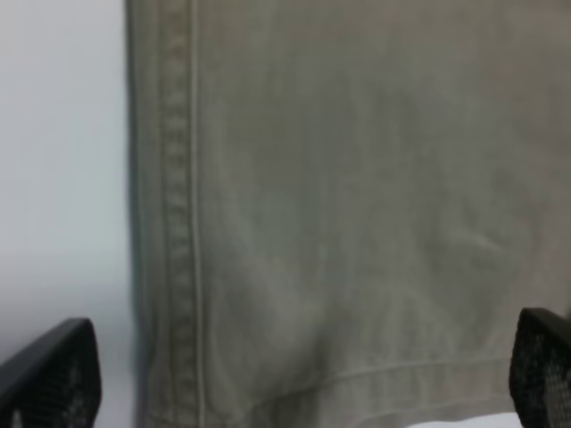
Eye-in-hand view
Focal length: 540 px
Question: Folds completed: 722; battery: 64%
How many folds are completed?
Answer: 722 folds are completed.

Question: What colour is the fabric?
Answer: Greyish olive-brown

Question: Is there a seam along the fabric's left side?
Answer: Yes, a seam runs along the left side of the fabric.

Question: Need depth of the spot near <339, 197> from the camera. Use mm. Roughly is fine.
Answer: around 161 mm

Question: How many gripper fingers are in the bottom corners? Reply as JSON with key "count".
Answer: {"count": 2}

